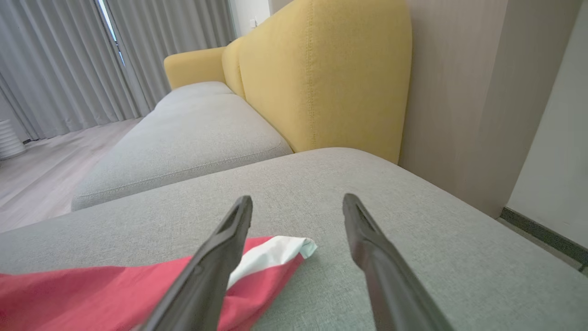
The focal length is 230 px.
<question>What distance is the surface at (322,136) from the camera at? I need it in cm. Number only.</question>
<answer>57.7</answer>
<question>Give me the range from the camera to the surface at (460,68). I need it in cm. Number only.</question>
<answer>48.0</answer>
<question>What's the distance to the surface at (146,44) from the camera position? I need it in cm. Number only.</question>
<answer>281.7</answer>
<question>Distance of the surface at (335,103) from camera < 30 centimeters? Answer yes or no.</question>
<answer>No.</answer>
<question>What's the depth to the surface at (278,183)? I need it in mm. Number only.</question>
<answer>341</answer>
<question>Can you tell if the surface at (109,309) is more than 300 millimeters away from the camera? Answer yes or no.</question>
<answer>No.</answer>
